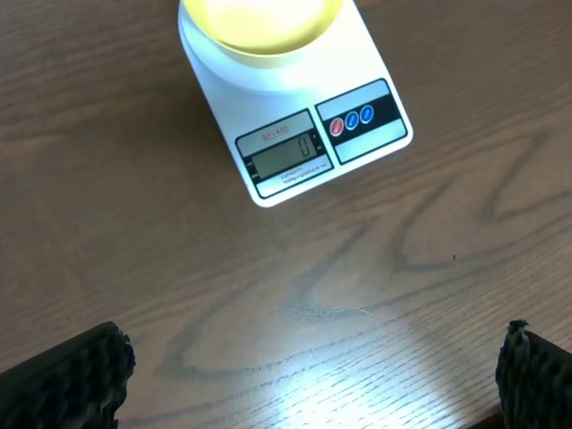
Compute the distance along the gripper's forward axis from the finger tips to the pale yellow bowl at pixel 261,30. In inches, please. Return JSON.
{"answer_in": 10.7}
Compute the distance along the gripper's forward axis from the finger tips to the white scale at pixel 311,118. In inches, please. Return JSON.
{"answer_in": 10.2}
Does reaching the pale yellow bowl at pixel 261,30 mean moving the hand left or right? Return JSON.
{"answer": "left"}
